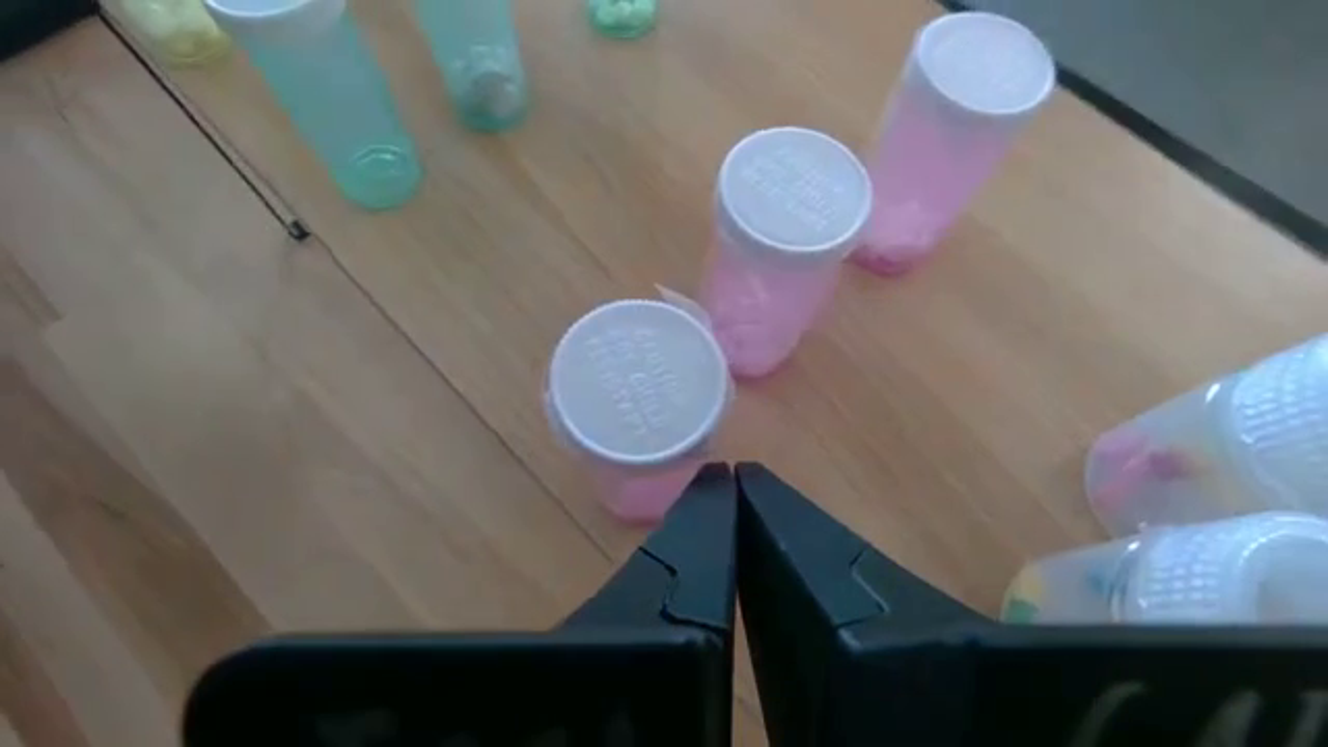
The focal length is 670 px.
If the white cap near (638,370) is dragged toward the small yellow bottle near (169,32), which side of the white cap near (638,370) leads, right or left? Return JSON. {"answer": "left"}
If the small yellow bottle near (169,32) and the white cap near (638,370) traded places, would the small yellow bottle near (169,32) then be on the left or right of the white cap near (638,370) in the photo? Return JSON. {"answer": "right"}
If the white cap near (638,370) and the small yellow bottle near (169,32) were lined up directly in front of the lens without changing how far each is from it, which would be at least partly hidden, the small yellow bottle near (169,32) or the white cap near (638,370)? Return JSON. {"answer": "the small yellow bottle"}
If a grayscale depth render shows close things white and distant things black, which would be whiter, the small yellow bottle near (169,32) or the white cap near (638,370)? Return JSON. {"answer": "the white cap"}
